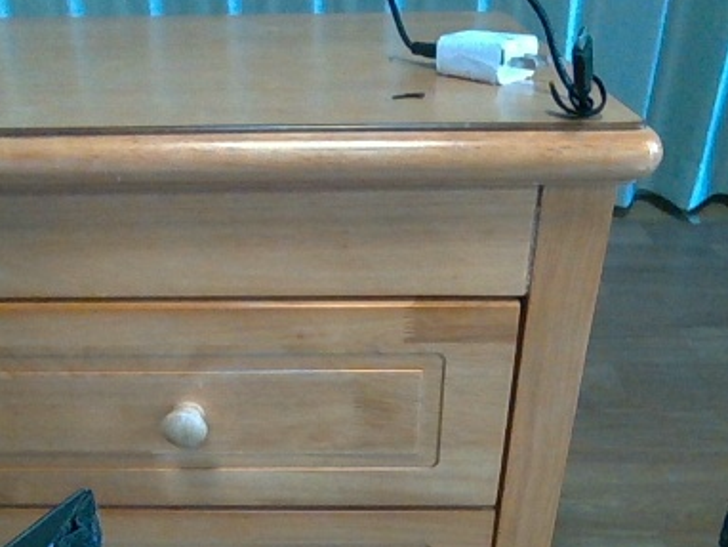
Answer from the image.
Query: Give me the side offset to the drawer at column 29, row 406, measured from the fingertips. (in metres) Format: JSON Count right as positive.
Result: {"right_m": -0.19}
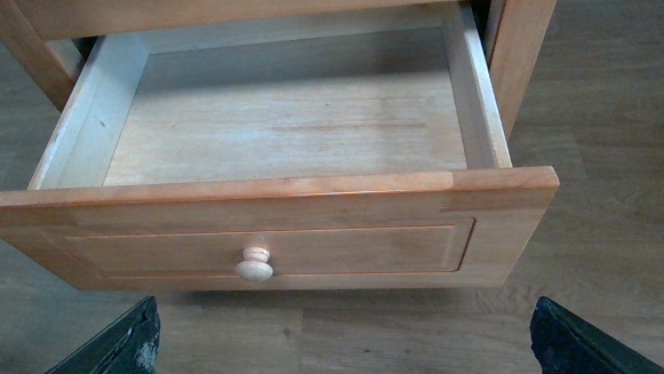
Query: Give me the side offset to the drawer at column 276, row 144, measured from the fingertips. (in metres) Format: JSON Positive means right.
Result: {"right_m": -0.03}
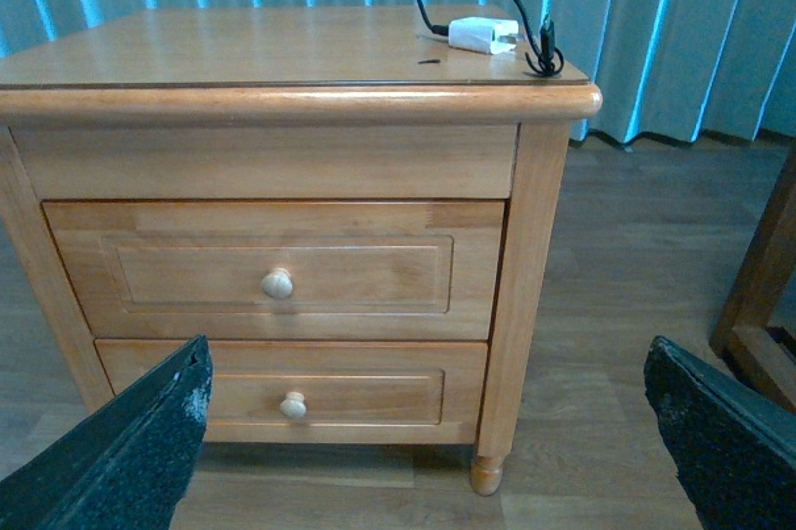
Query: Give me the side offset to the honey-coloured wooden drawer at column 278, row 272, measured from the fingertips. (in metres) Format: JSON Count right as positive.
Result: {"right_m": -0.09}
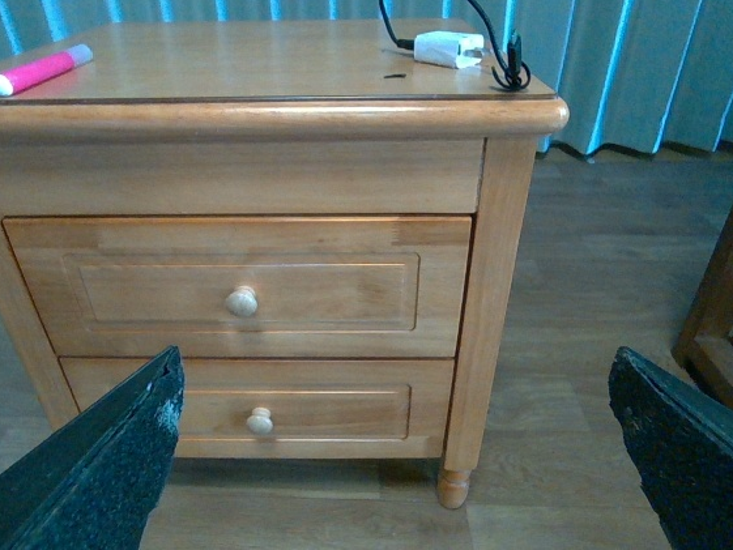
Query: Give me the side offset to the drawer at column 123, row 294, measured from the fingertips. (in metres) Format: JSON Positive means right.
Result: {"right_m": -0.20}
